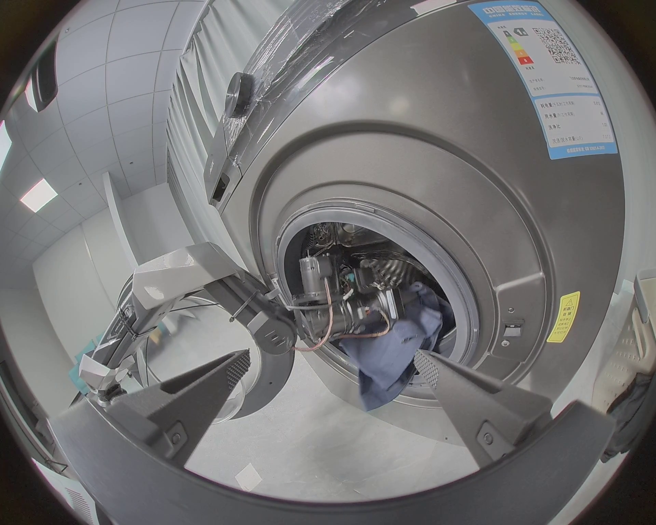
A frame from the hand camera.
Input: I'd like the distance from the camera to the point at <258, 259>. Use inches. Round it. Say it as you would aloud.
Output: fourteen inches
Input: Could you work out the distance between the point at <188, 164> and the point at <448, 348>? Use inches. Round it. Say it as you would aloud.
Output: eighty-nine inches
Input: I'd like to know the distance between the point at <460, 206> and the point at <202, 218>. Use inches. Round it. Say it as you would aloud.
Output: ninety inches
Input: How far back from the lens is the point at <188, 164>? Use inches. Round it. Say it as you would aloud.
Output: fifty-four inches
